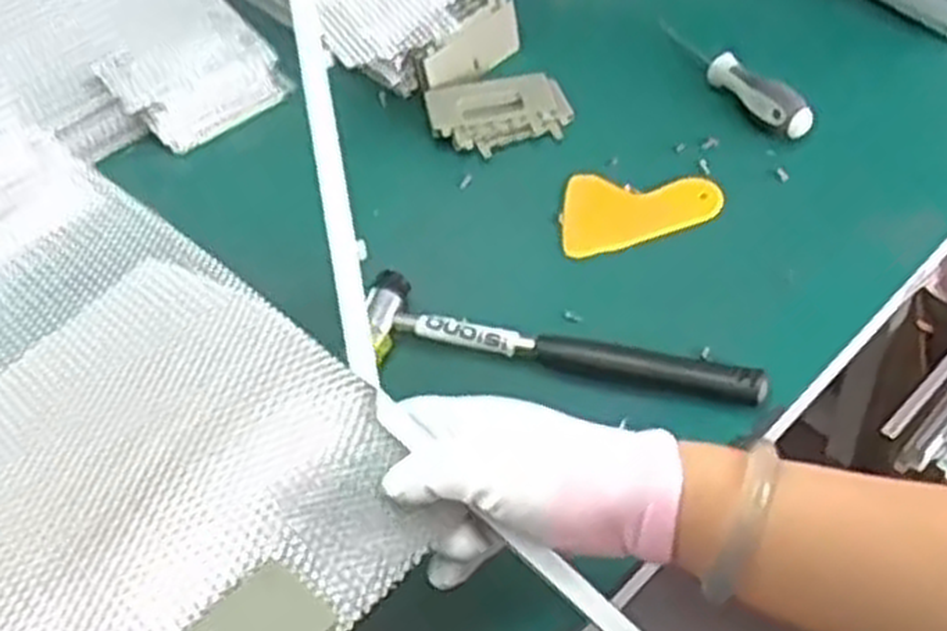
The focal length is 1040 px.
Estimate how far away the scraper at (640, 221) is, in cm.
67.4
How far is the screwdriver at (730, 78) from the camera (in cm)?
72.1
